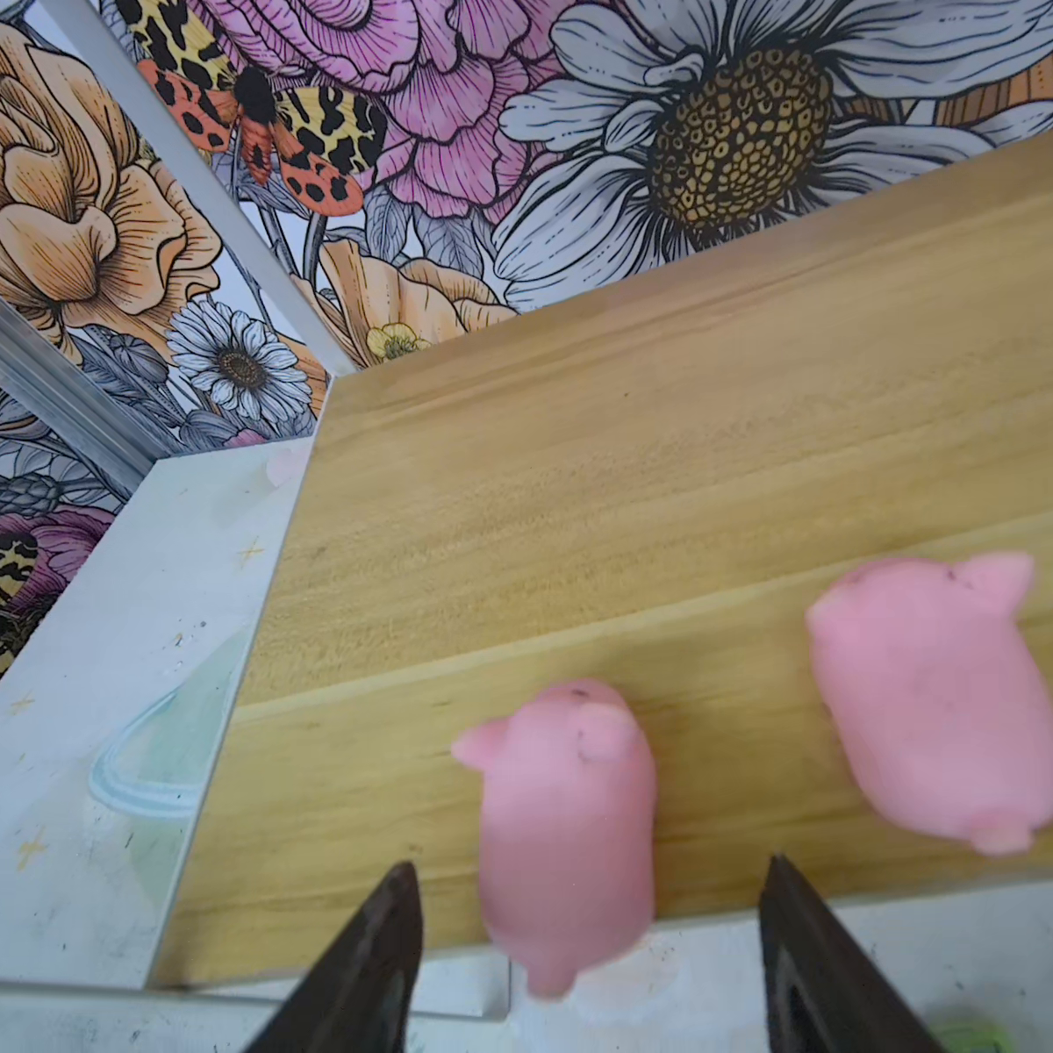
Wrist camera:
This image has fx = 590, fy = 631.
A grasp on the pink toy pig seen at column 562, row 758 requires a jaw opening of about 28 mm.
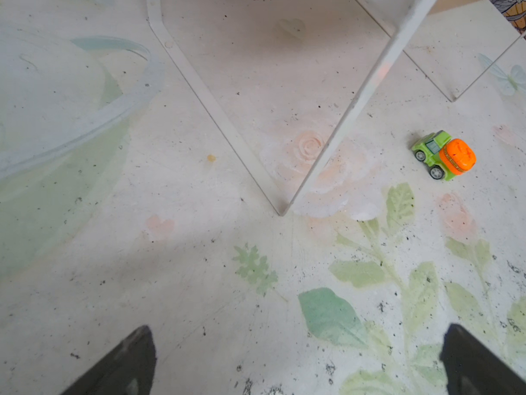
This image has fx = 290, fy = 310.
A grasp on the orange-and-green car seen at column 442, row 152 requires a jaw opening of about 46 mm.
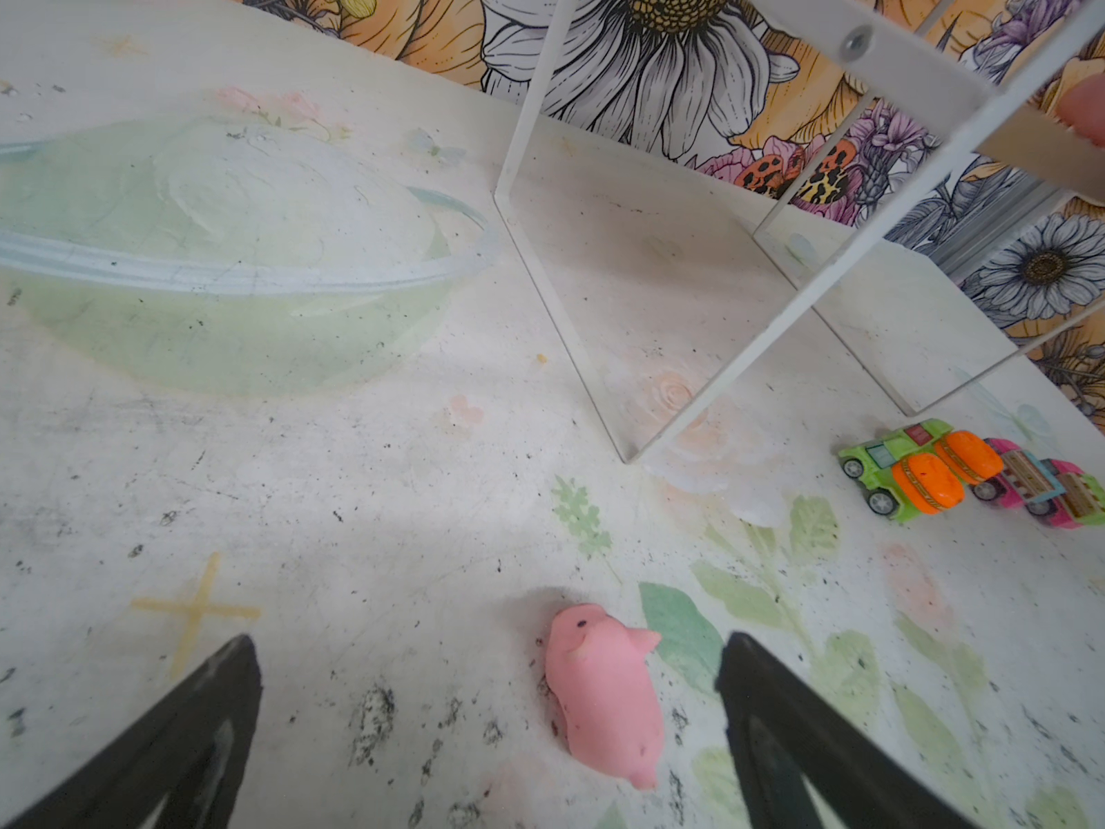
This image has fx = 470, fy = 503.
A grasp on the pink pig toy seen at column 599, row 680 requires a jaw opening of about 30 mm.
